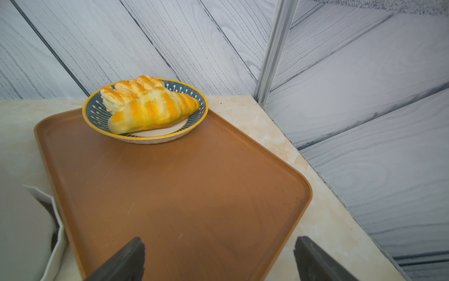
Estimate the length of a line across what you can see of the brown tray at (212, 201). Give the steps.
Actual span ≈ 32.6 cm
Edge pixels: (54, 193), (311, 197)
Span in pixels = √((311 − 54)² + (197 − 193)²) = 257 px
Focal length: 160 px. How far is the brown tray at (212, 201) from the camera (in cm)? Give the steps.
Depth = focal length × actual span / span in pixels = 160 × 32.6 / 257 = 20.3 cm
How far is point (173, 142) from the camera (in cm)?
27.0
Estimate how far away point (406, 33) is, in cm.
21.4
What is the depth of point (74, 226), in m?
0.165
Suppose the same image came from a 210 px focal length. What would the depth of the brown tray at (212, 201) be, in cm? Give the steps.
Depth = focal length × actual span / span in pixels = 210 × 32.6 / 257 = 26.6 cm
